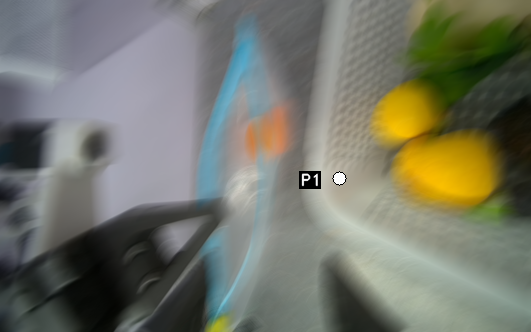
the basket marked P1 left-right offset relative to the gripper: 73 mm right
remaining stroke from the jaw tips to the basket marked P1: 96 mm
